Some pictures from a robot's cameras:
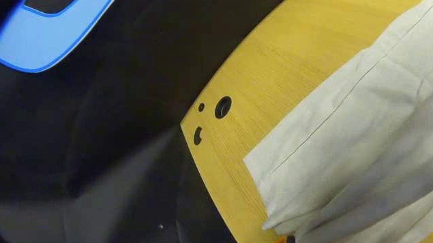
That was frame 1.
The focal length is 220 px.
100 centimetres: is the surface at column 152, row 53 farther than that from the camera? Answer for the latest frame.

No

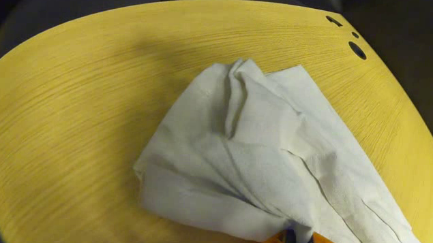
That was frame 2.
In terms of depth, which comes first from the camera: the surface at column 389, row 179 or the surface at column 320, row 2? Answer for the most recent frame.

The surface at column 389, row 179

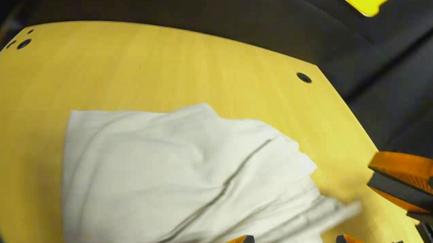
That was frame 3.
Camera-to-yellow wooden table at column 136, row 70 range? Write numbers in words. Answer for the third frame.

Thirty-nine centimetres

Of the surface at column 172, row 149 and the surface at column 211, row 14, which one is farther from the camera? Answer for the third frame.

The surface at column 211, row 14

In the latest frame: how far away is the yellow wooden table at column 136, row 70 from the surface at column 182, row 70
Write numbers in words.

Ten centimetres

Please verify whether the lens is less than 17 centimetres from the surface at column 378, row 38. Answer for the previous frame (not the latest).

No

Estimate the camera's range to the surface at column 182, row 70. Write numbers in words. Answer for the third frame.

Forty-four centimetres

